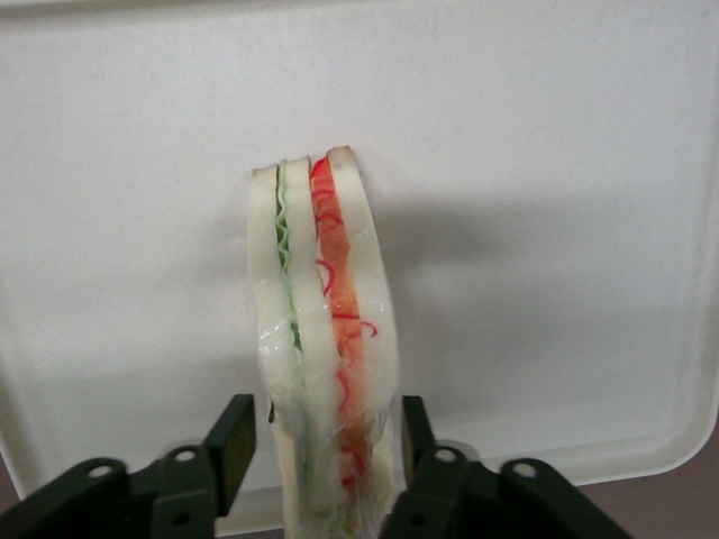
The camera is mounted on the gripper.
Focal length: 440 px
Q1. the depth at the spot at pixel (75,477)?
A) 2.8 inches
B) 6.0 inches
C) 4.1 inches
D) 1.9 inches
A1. C

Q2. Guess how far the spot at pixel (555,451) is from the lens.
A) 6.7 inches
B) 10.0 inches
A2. B

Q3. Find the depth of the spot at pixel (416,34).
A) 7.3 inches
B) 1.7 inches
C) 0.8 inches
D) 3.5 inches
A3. A

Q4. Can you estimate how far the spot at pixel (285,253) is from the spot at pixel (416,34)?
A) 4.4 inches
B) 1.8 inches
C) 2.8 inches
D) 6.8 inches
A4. A

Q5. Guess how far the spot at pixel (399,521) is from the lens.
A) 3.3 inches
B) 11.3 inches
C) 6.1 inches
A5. A

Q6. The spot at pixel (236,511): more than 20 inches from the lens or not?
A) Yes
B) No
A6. B

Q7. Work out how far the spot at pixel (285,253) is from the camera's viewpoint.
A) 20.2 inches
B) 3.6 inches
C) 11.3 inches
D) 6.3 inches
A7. D

